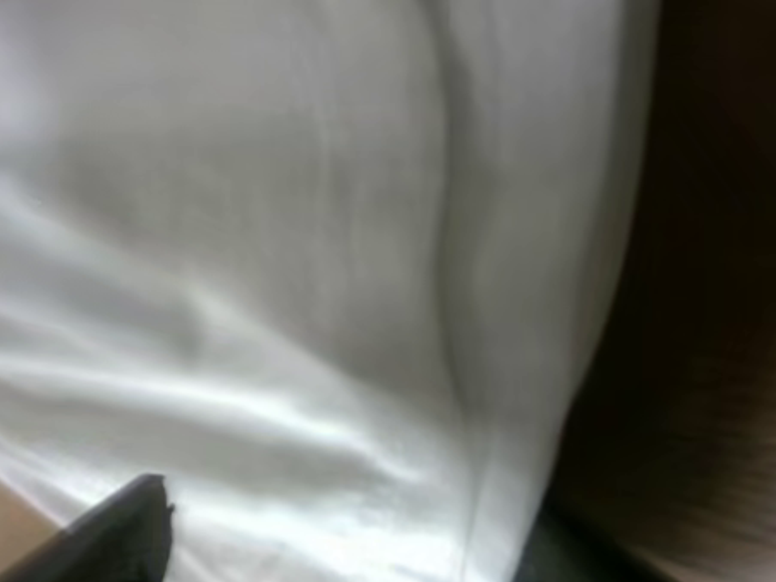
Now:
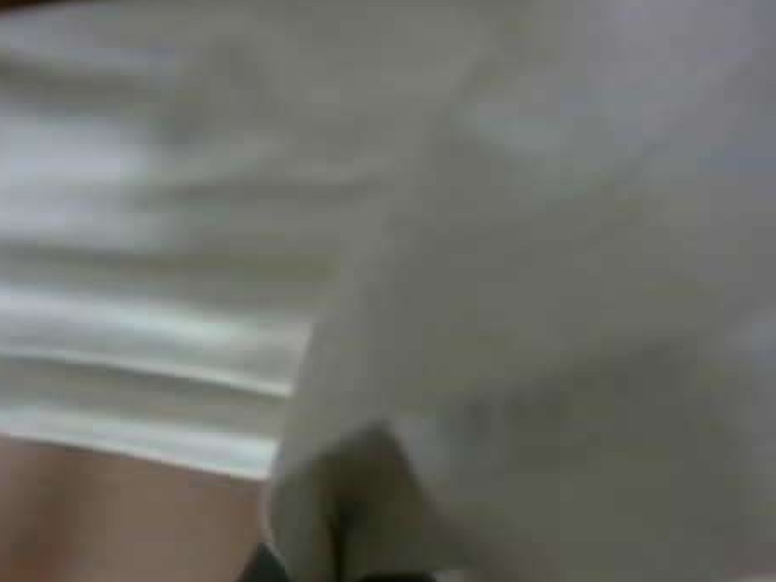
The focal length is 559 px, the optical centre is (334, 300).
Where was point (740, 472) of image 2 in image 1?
out of view
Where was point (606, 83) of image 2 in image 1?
[153, 70]
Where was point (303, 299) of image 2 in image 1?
[25, 338]
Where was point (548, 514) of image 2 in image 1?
out of view
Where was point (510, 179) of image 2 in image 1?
[108, 209]
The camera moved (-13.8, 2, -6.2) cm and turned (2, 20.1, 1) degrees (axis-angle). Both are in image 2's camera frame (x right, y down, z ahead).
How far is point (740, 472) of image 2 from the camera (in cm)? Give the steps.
Match in image 1: out of view, so can't triangulate
Depth by eye: about 16.0 cm
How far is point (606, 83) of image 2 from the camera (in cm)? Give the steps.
Match in image 1: (153, 70)
Lens distortion: small
Without the rotation = (153, 70) rotated by (-2, -20.1, -1) degrees = (-103, 54)
Shift in x = -103 - 606 = -709 px
Pixels from centre = -103 - 334 = -437 px
Depth = (focal length * move right - pixels from centre * move ahead) / shift = (559 * (-13.8) - (-437) * (-6.2)) / (-709) = (-7714.2 - 2709.4) / (-709) = -10423.6 / (-709) = 14.7 cm
